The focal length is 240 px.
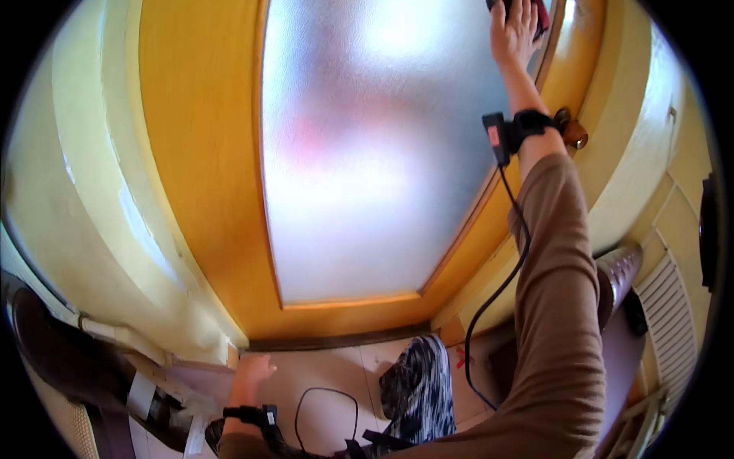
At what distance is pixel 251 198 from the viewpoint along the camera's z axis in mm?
338

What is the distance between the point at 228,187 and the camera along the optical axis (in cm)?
31.8

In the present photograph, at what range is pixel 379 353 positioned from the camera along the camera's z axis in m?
0.904

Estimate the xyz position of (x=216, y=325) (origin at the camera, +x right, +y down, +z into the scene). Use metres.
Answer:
(-0.420, 0.275, 0.560)

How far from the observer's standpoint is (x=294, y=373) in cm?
70.1

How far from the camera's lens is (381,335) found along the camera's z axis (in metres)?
0.915

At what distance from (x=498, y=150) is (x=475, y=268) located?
22.87 inches

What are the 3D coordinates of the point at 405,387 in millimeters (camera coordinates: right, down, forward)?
(109, 370, 464)

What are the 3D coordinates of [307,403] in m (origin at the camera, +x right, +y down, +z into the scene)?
(-0.163, 0.543, 0.587)

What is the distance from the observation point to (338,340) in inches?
33.67

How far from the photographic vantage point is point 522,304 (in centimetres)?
19.0

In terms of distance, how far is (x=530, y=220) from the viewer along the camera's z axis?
201mm

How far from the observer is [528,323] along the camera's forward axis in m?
0.174
